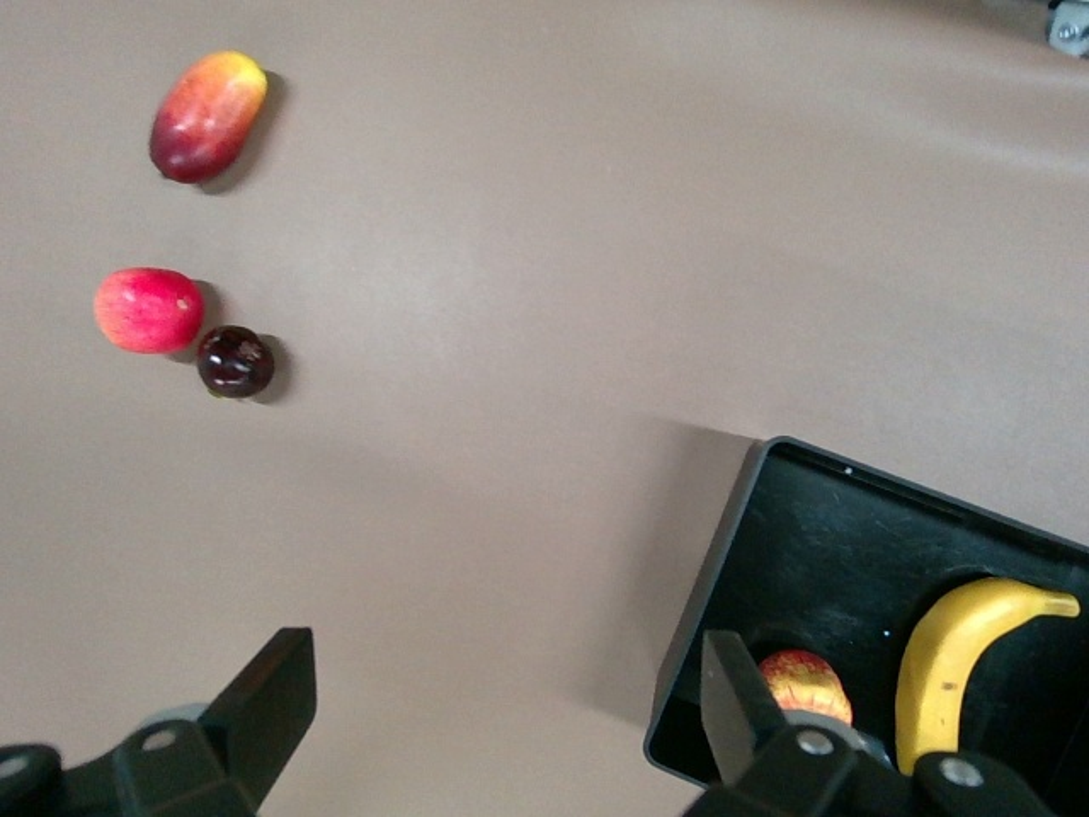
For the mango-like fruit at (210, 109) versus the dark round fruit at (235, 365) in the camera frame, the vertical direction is up.
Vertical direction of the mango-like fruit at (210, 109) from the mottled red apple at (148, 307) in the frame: up
